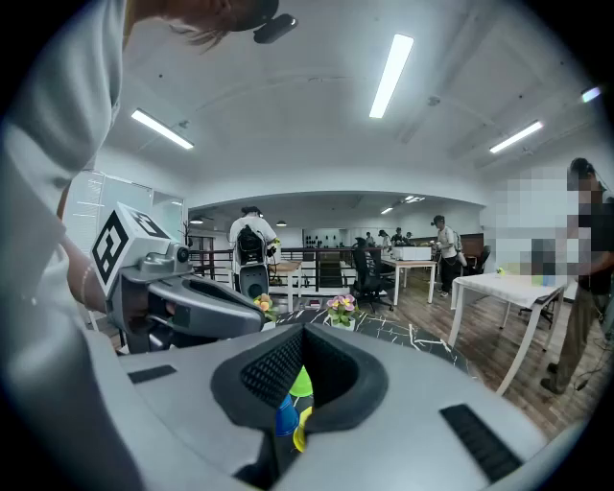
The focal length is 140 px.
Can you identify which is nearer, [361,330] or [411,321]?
[361,330]

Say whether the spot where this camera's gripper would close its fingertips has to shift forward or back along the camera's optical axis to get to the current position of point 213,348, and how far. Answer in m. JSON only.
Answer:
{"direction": "back", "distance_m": 0.049}

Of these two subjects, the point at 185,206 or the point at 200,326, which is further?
the point at 185,206

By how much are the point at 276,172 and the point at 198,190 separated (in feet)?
6.493

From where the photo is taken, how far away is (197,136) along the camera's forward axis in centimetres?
185.3

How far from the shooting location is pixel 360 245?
2.118m

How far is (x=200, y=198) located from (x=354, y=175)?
3392 millimetres

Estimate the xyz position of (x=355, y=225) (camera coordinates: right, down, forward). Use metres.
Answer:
(1.583, -0.854, 4.502)

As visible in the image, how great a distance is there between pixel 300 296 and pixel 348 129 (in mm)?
3419

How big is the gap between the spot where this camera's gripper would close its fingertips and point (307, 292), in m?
2.860

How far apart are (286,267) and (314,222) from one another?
284.1 centimetres

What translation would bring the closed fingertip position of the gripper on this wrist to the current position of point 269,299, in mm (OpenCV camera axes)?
(-124, 114, 383)

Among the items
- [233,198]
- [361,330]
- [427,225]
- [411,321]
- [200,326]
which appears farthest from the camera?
[427,225]

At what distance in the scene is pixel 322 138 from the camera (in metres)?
2.391

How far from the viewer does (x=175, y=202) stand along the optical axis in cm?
265.5

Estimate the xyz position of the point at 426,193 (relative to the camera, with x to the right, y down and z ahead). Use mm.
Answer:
(2541, -1253, 2433)

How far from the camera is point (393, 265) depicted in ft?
7.279

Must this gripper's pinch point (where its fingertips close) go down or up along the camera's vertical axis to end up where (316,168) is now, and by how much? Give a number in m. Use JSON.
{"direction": "up", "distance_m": 1.661}

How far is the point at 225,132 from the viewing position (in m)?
1.983

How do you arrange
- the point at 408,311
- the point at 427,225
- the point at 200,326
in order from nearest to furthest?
the point at 200,326
the point at 408,311
the point at 427,225

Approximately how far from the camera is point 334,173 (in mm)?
2536

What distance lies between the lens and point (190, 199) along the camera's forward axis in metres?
2.842

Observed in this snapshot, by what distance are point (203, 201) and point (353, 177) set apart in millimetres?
3281

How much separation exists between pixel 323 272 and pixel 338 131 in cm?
301.9

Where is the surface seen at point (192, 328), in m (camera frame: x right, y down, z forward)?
(-0.084, 0.056, 0.084)

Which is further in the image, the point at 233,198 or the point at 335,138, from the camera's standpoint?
the point at 233,198

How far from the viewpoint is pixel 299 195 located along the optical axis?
2744mm
